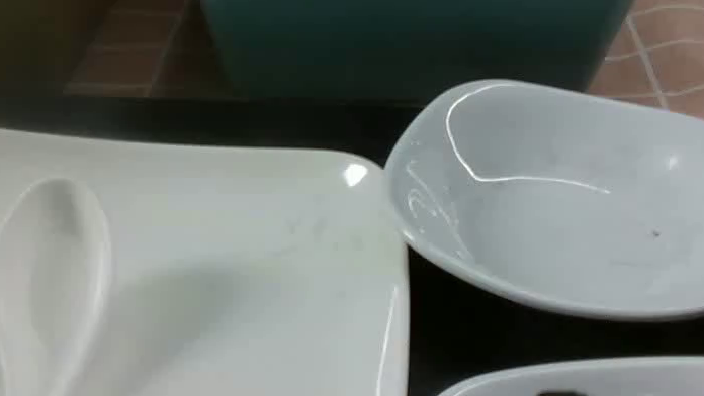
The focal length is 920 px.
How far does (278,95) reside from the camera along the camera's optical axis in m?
0.45

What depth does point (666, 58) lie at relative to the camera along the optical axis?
1.531 ft

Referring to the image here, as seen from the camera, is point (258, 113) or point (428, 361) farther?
point (258, 113)

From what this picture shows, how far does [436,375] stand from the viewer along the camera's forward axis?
304mm

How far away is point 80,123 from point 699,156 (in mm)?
261

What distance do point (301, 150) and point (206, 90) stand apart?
7.5 cm

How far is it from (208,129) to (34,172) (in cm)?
7.9

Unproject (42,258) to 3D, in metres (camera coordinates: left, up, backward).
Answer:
(0.114, -0.022, -0.335)

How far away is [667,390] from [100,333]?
18.5cm

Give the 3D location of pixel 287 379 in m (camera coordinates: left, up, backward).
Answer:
(0.021, -0.060, -0.302)

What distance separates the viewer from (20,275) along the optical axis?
1.094 feet

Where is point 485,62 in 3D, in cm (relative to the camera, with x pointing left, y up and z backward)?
(-6.0, 6.1, -41.9)

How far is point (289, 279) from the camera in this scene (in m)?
0.34

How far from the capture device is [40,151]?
375 millimetres

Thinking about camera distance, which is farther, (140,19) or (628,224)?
(140,19)

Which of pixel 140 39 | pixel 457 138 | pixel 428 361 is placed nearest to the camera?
pixel 428 361

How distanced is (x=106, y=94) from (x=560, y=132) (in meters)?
0.22

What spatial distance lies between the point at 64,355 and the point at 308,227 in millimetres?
103

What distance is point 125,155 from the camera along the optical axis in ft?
1.23

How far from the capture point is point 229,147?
1.235ft

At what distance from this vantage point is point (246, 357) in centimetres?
30.9

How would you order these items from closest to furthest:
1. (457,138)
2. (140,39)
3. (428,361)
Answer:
(428,361), (457,138), (140,39)
